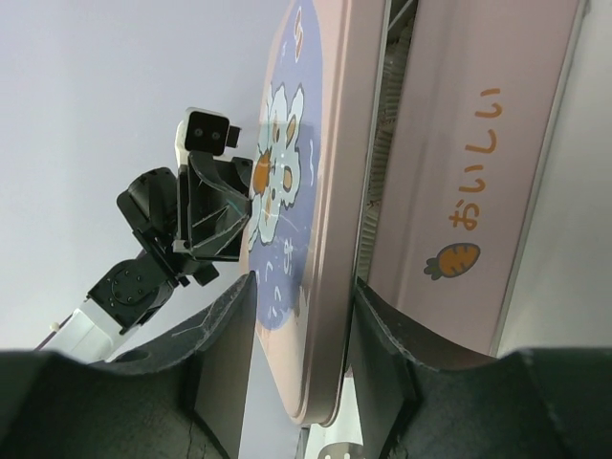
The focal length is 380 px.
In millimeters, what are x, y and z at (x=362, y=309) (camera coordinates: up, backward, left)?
(-22, -106, -17)

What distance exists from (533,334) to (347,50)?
0.12 meters

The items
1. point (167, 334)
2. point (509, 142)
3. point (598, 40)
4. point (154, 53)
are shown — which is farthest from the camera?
point (154, 53)

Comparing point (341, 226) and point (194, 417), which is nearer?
point (194, 417)

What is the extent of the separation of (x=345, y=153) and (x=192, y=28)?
0.44 meters

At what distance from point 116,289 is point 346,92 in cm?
35.1

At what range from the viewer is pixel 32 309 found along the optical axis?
575 mm

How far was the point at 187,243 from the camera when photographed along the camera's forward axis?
0.32 metres

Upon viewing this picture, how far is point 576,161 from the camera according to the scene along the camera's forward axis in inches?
4.88

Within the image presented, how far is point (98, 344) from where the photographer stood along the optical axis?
0.38 metres

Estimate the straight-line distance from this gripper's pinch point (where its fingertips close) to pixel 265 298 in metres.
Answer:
0.05

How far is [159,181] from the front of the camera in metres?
0.40

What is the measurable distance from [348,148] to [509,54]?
0.08m

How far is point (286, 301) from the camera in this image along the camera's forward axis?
0.512 ft

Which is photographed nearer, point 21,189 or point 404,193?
point 404,193

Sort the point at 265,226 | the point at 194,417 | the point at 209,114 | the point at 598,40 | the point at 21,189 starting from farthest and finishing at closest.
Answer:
the point at 21,189 > the point at 209,114 > the point at 265,226 > the point at 598,40 > the point at 194,417

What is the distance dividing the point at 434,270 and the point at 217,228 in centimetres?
20.2

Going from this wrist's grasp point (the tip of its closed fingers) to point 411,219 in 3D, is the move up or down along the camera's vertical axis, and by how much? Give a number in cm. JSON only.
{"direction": "up", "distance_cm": 2.5}

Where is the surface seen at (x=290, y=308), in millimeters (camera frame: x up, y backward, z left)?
(-31, -149, 6)

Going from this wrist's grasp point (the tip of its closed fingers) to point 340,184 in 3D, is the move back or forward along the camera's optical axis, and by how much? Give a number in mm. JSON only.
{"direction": "back", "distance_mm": 25}

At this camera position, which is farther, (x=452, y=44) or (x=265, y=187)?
(x=265, y=187)

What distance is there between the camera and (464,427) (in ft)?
0.15

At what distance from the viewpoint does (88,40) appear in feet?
1.52

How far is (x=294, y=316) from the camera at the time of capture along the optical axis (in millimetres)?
144

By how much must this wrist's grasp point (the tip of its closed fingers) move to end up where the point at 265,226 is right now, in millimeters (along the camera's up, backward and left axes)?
(23, -64, 20)

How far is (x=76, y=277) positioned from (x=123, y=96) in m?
0.28

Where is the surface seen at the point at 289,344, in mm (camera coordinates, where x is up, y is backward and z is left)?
(-45, -146, 6)
